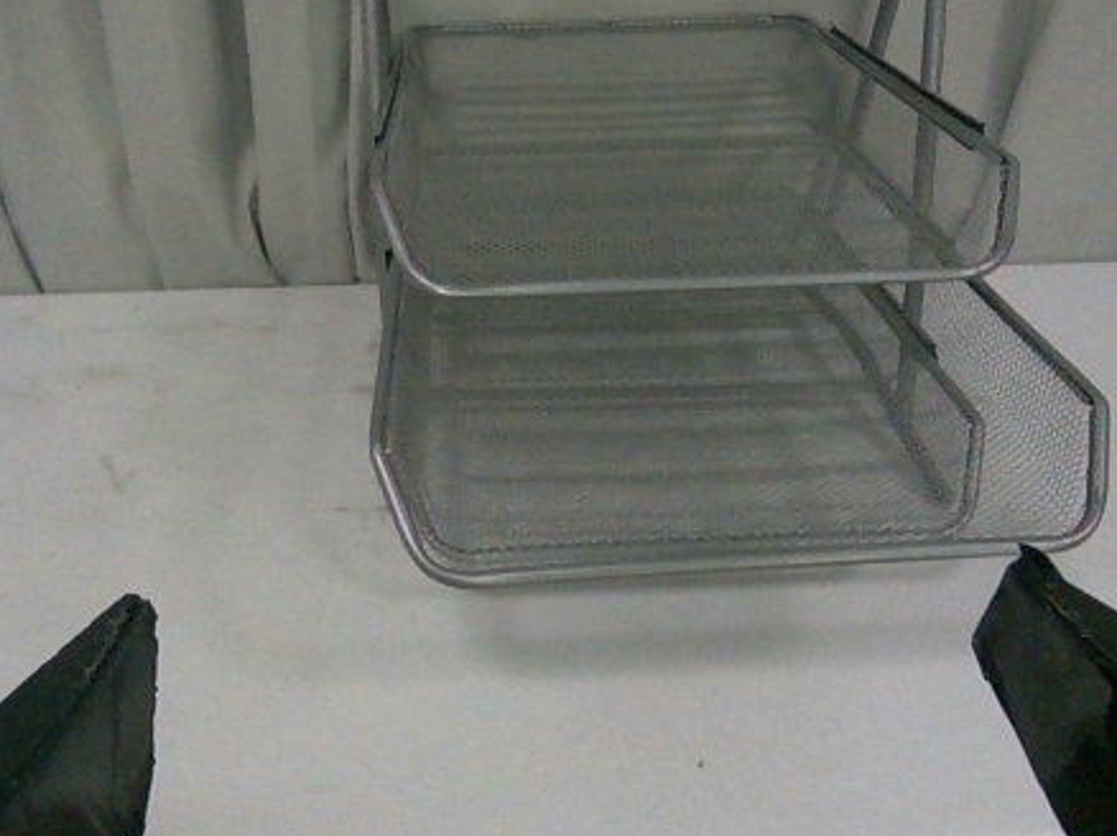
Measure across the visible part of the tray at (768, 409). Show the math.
Real size ≈ 26.3 cm
Edge pixels: (373, 430), (1102, 436)
Size in pixels = √((1102 − 373)² + (436 − 430)²) = 729 px
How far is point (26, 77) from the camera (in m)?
0.649
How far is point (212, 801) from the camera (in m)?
0.388
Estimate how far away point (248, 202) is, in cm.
70.5
